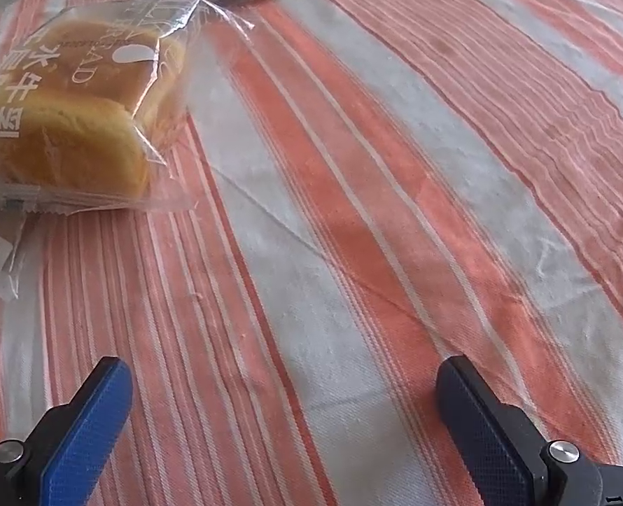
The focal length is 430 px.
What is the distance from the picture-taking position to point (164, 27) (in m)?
0.141

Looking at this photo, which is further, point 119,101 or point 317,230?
point 317,230

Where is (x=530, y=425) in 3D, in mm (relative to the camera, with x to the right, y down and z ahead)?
(48, 38, 80)

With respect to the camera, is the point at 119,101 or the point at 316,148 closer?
the point at 119,101

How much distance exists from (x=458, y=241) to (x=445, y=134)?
5.3 centimetres

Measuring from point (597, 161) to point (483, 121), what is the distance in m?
0.055

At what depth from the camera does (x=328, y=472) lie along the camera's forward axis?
0.110 meters

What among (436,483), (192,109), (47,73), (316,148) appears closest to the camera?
(436,483)

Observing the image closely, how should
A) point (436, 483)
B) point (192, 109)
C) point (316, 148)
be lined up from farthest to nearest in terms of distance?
point (192, 109) → point (316, 148) → point (436, 483)

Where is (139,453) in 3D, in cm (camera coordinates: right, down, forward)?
(-5.2, 6.3, 11.7)

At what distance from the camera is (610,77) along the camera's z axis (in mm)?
181

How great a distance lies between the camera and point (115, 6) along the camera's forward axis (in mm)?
153

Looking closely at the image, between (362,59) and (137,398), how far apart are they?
185mm

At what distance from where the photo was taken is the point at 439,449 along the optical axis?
109 millimetres

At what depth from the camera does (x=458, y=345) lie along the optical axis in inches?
4.89

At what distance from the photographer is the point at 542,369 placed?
11.6 cm

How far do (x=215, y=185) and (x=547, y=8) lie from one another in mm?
242

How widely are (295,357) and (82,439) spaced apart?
68 millimetres

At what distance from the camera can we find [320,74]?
201 millimetres

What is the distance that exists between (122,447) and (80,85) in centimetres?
12.1

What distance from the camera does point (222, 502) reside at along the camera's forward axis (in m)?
0.108

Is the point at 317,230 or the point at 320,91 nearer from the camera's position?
the point at 317,230

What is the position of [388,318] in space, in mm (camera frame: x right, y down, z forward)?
(24, 20, 132)
